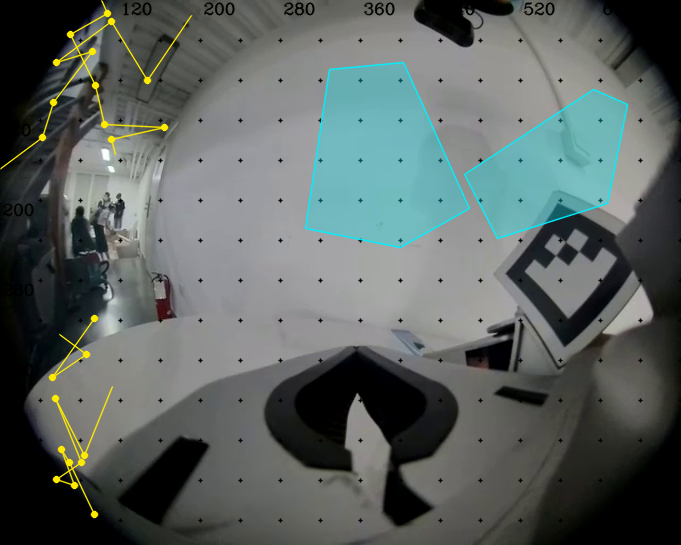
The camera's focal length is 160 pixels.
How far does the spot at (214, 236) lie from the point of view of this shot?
21.2 in
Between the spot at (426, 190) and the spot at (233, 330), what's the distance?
17.4 in
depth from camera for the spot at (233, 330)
8.0 in
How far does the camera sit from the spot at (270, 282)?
17.6 in
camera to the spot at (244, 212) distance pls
18.6 in
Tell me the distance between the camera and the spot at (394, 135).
12.1 in
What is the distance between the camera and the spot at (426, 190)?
11.9 in
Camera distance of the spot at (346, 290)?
14.7 in
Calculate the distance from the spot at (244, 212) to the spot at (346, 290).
17.2 in
